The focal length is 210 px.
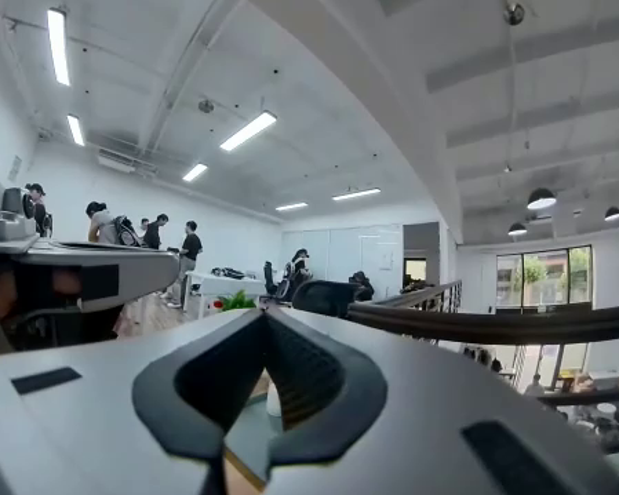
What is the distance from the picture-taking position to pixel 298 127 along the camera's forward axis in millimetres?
3544

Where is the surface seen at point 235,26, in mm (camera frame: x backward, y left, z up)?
(-1460, 723, 2504)

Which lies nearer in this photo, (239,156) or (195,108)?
(195,108)

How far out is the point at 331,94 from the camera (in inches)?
106.80

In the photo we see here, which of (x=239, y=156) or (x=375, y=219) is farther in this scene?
(x=375, y=219)

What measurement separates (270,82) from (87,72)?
9.843 ft

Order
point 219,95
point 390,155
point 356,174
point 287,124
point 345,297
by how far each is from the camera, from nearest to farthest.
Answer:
point 345,297, point 219,95, point 287,124, point 390,155, point 356,174

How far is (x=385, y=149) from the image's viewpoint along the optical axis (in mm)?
4118

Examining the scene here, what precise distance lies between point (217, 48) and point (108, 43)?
4.901ft

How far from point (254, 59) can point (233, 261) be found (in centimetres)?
528.2

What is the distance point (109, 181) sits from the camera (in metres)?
3.415

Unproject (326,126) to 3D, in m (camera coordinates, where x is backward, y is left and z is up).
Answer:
(-3.492, -0.385, 2.220)

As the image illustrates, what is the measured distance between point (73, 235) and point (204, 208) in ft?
11.583

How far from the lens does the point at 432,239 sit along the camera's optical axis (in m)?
4.857

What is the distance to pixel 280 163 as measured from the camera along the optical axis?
4.963 metres

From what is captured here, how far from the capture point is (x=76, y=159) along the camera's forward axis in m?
2.706

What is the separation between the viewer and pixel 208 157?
15.045 feet
